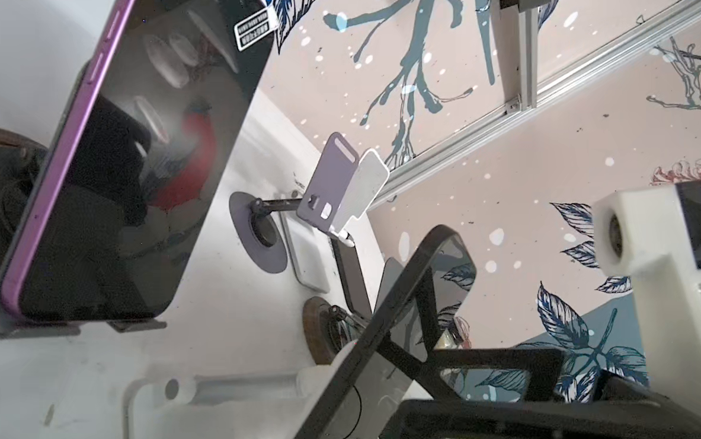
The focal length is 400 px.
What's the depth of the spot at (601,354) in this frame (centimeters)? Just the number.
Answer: 68.7
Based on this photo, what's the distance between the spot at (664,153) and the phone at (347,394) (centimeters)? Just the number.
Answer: 86.2
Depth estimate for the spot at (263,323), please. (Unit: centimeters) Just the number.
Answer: 32.6
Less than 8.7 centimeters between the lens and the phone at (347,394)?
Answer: no
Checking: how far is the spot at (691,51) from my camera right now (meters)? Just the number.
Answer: 0.788
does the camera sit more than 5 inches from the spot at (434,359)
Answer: yes
